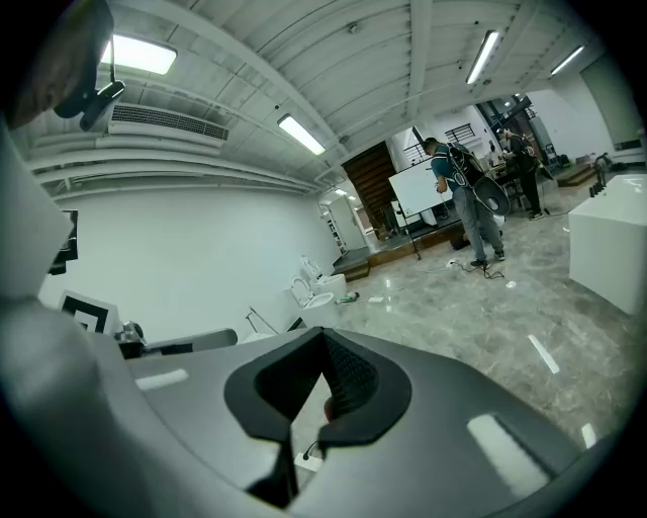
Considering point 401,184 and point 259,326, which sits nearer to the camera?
point 259,326

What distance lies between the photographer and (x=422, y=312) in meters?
1.229

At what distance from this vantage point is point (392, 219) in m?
3.510

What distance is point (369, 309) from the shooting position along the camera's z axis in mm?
1776

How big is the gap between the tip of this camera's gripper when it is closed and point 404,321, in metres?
1.485

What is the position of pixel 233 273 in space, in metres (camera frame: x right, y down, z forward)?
(-1.131, 0.213, 1.771)

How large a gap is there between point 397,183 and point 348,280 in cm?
199.1

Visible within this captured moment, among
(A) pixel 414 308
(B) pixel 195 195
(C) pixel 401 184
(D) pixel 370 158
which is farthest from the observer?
(D) pixel 370 158

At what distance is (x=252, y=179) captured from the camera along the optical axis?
210.7 centimetres

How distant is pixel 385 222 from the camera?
3720 mm

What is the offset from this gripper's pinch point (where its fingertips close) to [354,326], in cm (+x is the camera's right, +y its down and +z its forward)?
(35.7, 72.6, 151.4)

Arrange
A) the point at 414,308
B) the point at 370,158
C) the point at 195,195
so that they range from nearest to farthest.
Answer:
the point at 414,308, the point at 195,195, the point at 370,158

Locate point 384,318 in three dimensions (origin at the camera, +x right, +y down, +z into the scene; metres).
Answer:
(0.637, 0.636, 1.470)

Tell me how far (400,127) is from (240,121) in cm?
241.9

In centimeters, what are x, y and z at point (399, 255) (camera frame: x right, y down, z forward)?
(145.0, -2.4, 273.4)

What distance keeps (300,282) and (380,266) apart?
169.2 cm

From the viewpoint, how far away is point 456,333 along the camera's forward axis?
81.4 cm

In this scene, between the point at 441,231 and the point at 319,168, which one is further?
the point at 319,168

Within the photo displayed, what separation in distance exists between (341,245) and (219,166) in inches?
141.22

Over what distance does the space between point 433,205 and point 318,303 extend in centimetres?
220.9

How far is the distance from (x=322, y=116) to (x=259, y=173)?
4.137 feet

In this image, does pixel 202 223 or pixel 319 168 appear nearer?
pixel 202 223

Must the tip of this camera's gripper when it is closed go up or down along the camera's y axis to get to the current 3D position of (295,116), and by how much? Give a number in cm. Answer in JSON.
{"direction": "up", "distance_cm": 177.6}

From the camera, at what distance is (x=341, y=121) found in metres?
1.808

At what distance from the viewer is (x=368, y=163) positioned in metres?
3.090

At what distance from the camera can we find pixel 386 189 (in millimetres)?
3284

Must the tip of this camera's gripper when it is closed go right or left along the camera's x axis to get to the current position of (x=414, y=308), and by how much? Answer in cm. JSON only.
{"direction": "right", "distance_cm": 90.6}
